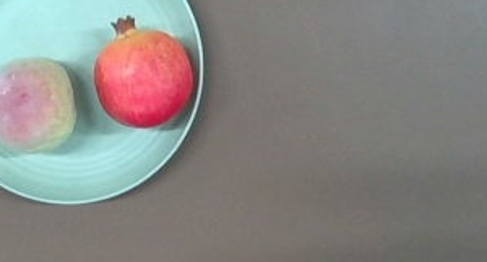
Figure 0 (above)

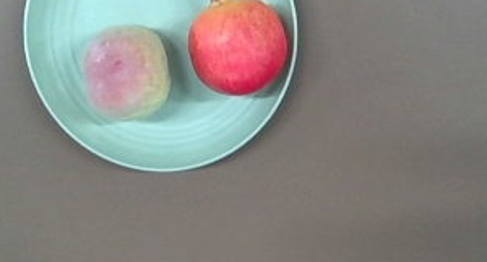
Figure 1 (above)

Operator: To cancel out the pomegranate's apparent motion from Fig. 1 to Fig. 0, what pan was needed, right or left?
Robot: left
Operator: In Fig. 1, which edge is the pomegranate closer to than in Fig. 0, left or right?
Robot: right
